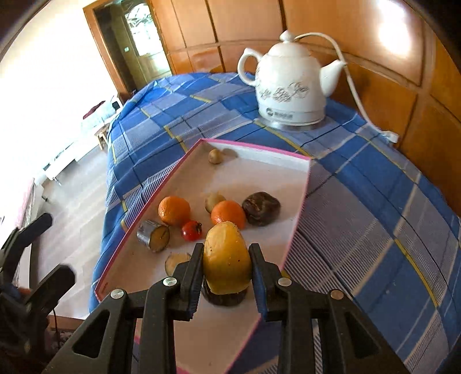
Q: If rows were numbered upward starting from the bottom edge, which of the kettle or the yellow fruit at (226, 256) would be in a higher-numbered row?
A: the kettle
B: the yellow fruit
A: A: the kettle
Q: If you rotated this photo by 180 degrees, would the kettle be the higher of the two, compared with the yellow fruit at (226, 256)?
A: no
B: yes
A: A: no
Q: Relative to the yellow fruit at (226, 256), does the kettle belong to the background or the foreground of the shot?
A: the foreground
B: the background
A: B: the background
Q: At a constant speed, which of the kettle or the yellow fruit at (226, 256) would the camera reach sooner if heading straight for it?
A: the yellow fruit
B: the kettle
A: A: the yellow fruit
